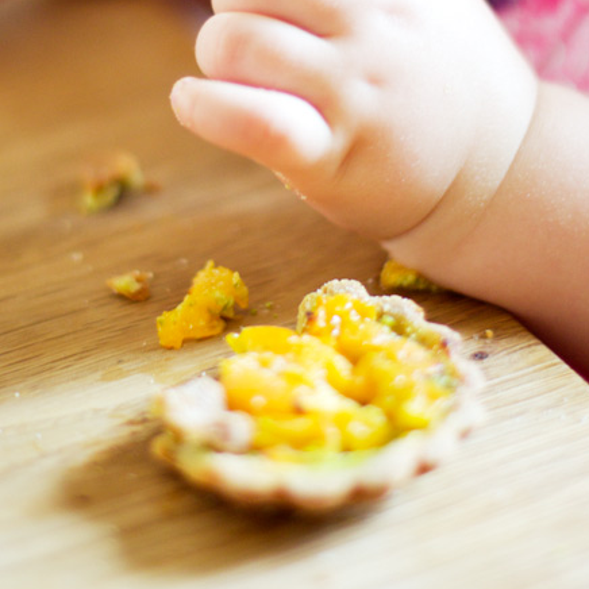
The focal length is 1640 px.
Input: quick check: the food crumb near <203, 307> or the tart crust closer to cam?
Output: tart crust
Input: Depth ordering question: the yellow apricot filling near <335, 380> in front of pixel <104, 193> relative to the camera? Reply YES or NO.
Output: YES.
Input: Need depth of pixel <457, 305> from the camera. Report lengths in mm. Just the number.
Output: 302
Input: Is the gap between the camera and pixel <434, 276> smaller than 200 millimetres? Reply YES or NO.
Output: NO.
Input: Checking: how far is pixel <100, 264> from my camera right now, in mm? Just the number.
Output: 323
